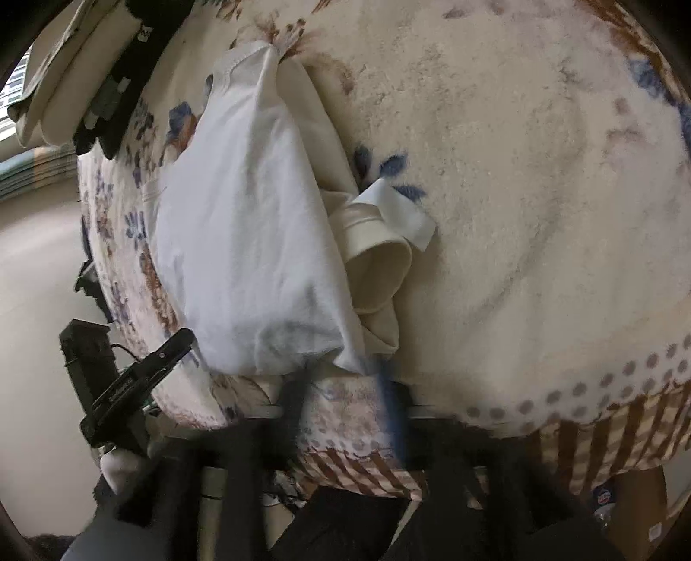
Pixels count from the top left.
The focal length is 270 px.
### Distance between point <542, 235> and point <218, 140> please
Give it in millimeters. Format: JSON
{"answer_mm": 175}

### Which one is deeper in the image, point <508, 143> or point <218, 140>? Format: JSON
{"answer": "point <218, 140>"}

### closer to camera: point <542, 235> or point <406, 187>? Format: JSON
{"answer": "point <542, 235>"}

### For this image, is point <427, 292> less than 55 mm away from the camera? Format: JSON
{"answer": false}

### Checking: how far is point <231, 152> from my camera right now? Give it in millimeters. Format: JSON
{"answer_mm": 111}

